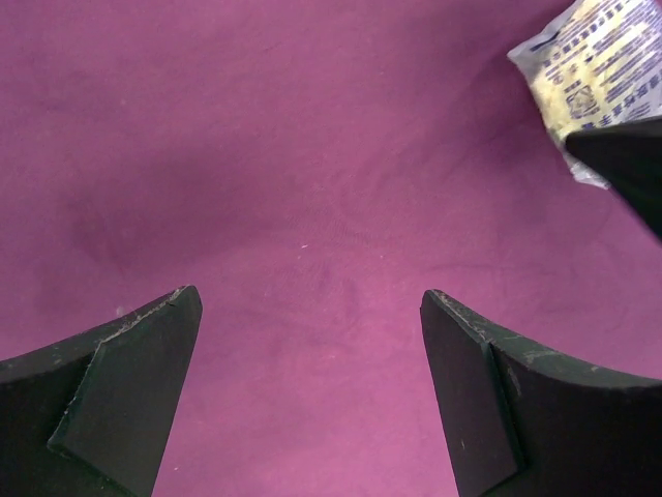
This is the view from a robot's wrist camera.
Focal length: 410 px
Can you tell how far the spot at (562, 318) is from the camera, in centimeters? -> about 31.2 centimeters
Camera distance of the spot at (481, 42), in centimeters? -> about 24.4 centimeters
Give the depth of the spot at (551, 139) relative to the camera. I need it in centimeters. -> about 26.9 centimeters
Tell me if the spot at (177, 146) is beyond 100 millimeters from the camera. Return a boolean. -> true
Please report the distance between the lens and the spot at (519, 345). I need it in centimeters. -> about 9.0 centimeters
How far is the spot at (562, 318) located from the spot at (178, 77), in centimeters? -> about 31.5 centimeters
